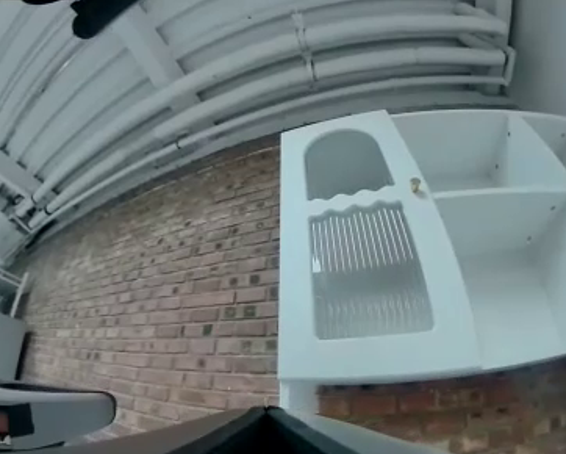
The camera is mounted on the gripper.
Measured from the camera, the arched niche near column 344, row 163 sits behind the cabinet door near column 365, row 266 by 33.0 cm.
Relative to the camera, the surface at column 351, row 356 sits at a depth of 30.0 cm.
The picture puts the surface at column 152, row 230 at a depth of 120.3 cm.
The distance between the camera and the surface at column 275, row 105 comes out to 125.6 cm.
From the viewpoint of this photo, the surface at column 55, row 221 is 205.8 cm away.
